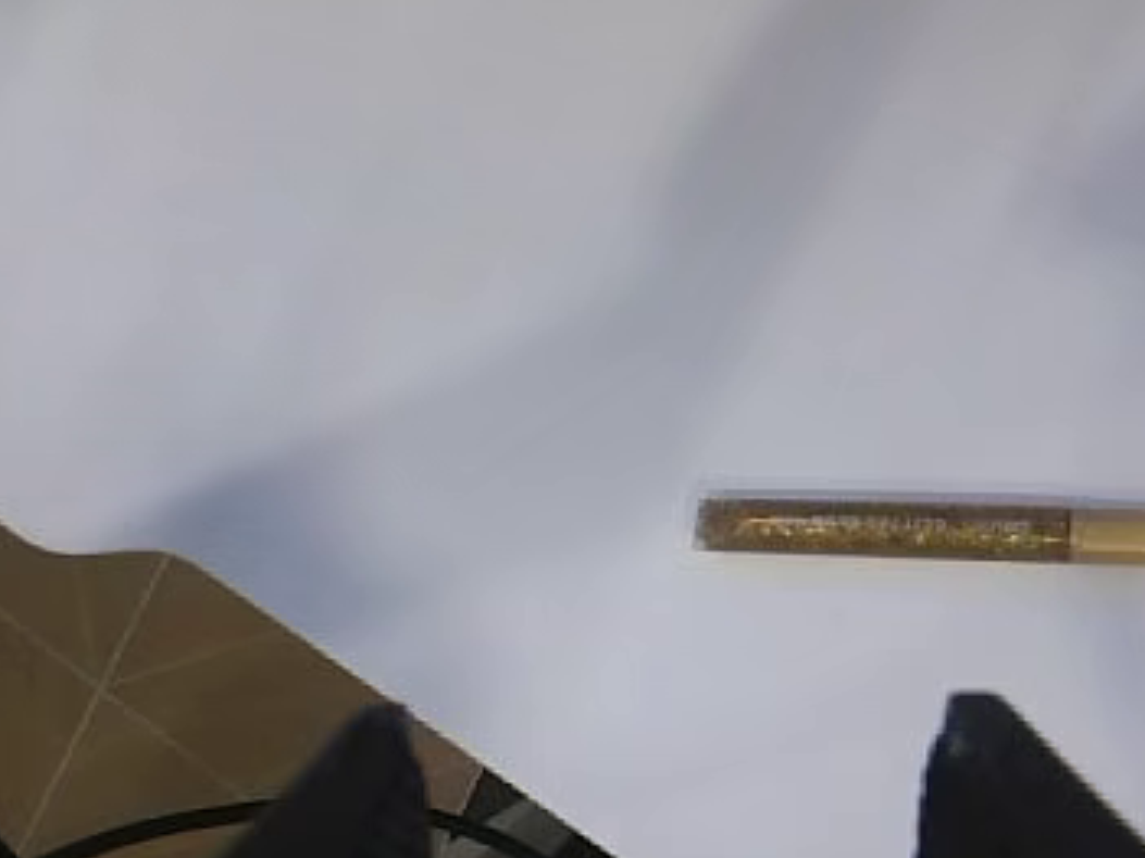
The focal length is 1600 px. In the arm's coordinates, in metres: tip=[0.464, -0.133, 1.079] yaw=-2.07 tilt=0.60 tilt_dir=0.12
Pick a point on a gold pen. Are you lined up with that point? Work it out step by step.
Gold pen: pixel (957, 533)
Spot straight below the gripper: (1074, 565)
Error right in the picture ≈ -0.028 m
Error up in the picture ≈ 0.008 m
Picture right, in the arm's axes = (cos(yaw), sin(yaw)) = (cos(-2.07), sin(-2.07)) = (-0.479, -0.878)
Picture up, in the arm's axes = (-sin(yaw), cos(yaw)) = (0.878, -0.479)
Move = error right × picture right + error up × picture up = -0.028 × (-0.479, -0.878) + 0.008 × (0.878, -0.479) = (0.020, 0.021) m
Target = tip + move = (0.464, -0.133) + (0.020, 0.021) = (0.484, -0.112) m
Distance to move = √(0.020² + 0.021²) = 0.029 m
Lined up (within 0.02 m)? 0.029 ≥ 0.02, so no
